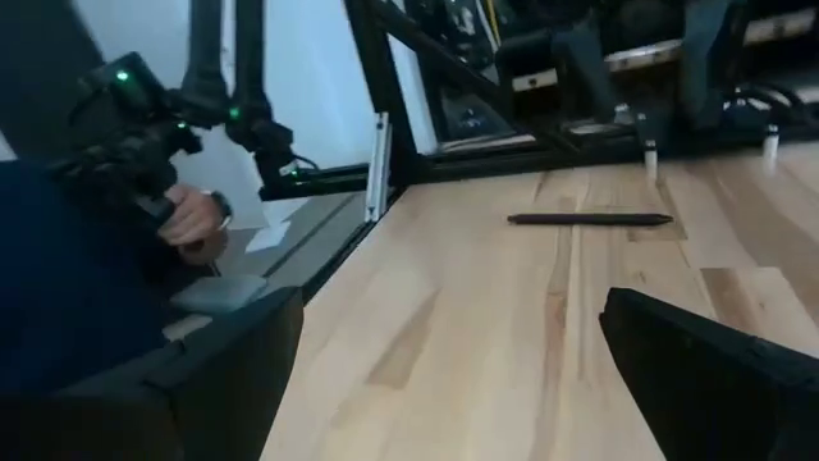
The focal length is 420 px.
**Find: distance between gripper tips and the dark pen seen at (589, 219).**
Roughly 31.2 centimetres.

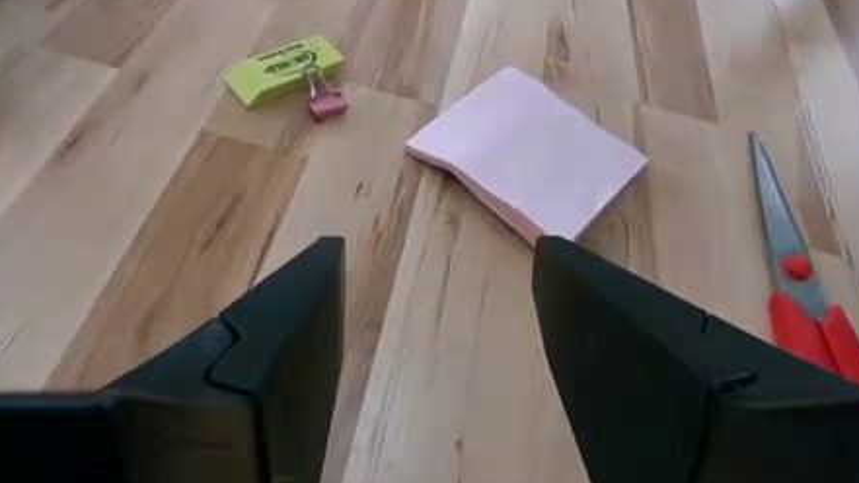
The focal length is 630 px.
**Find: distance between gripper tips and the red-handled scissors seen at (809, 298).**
Roughly 19.6 centimetres.

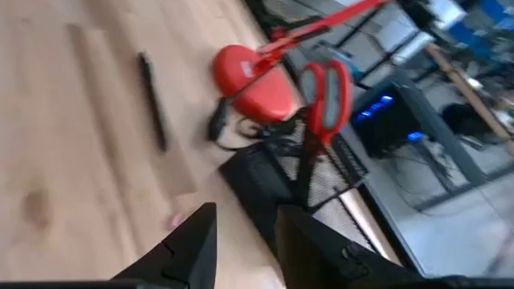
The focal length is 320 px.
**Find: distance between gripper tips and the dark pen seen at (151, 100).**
Roughly 28.9 centimetres.

